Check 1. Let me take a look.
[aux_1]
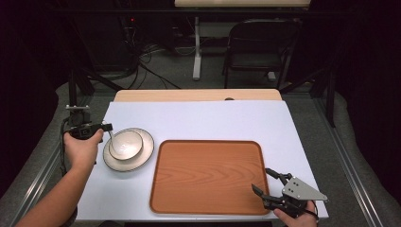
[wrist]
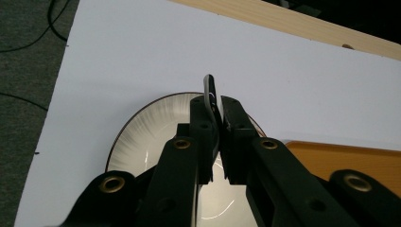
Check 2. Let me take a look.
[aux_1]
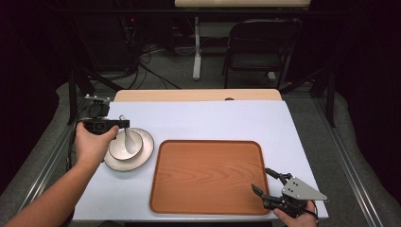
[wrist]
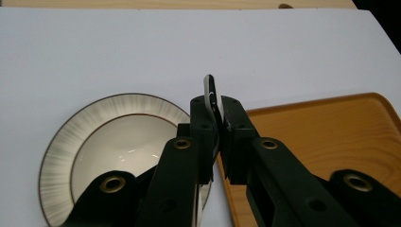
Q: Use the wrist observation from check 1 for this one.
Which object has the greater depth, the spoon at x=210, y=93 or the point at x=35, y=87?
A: the point at x=35, y=87
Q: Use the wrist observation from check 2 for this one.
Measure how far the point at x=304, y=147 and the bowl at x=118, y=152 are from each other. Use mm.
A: approximately 273 mm
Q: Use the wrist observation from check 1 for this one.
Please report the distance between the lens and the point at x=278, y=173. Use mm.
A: approximately 61 mm
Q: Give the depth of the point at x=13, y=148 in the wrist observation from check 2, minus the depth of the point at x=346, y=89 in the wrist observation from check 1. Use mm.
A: -151 mm
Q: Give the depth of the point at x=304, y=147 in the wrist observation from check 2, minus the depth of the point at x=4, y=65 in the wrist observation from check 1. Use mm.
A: -487 mm
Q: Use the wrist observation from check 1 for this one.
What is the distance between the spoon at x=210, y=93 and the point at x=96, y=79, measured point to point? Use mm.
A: approximately 178 mm
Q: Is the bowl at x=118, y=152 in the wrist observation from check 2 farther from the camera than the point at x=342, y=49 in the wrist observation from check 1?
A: no
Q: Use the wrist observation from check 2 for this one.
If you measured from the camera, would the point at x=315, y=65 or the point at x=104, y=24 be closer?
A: the point at x=104, y=24
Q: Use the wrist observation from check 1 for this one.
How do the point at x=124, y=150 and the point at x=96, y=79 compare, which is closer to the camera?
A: the point at x=124, y=150
